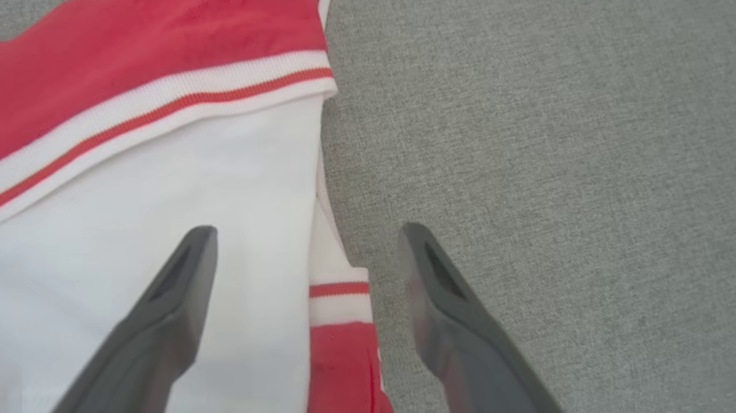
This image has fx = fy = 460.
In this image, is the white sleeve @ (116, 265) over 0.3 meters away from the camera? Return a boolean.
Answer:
False
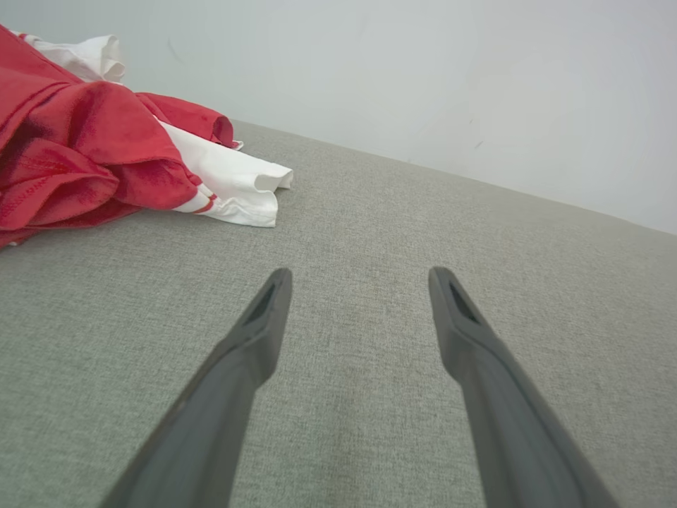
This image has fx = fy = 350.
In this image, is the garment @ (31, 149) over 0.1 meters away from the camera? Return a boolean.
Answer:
True
